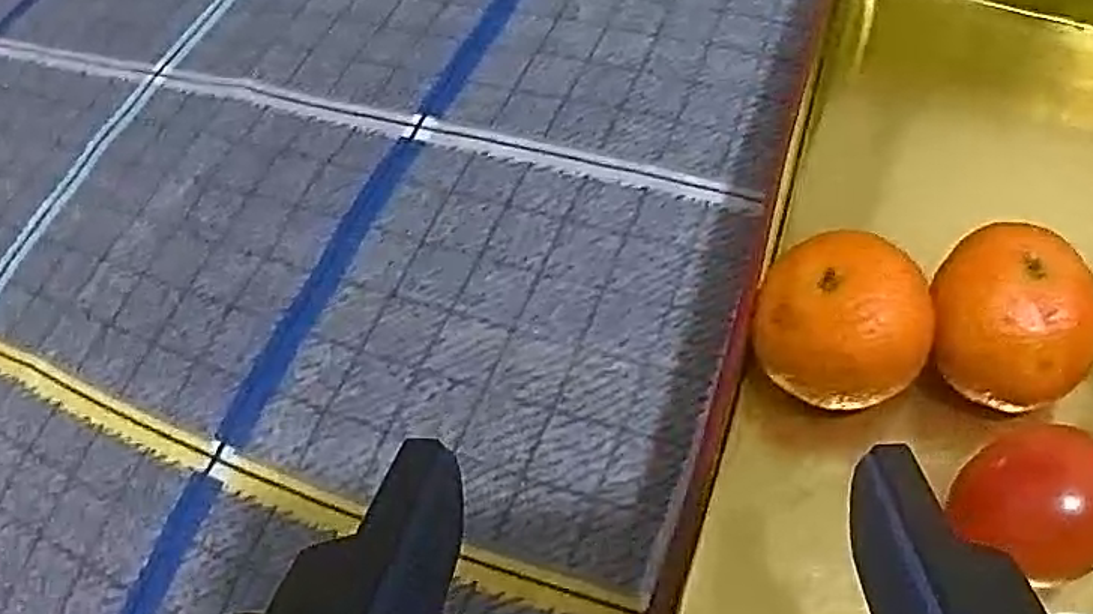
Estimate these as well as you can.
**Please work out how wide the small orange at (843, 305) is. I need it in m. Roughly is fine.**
0.04 m wide.

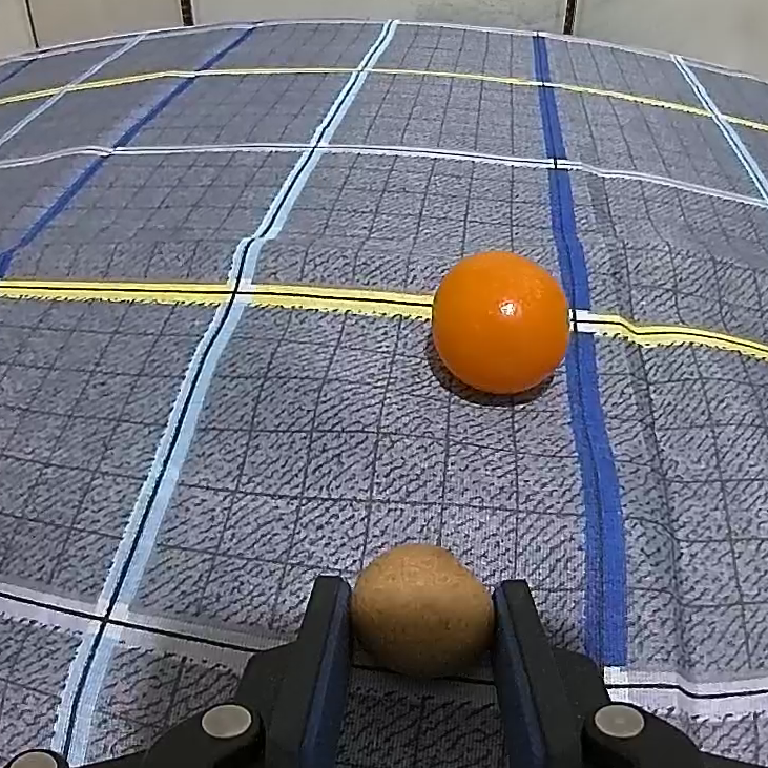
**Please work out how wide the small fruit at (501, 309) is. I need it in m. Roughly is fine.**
0.03 m wide.

